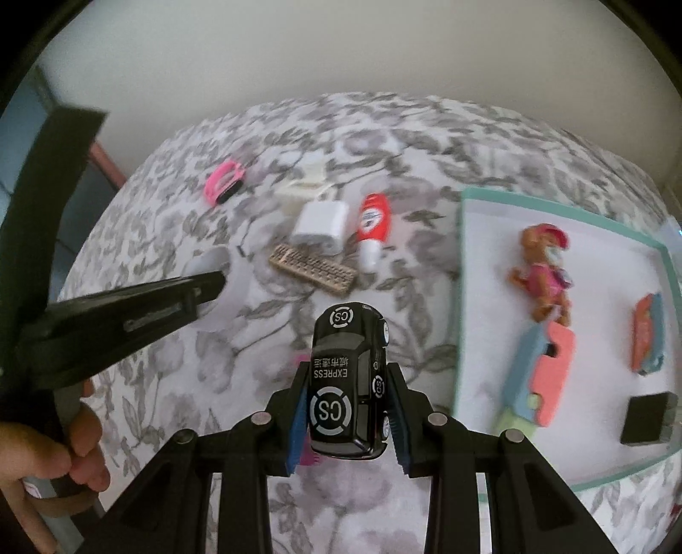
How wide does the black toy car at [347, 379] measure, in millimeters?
30 millimeters
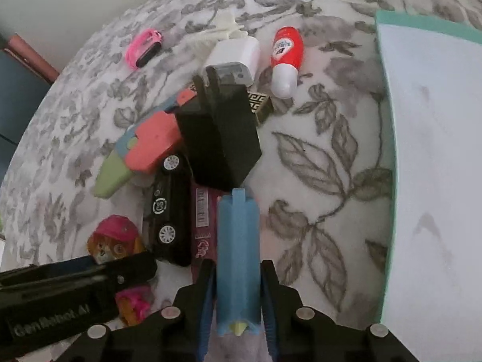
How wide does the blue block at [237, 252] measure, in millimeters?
20 millimeters
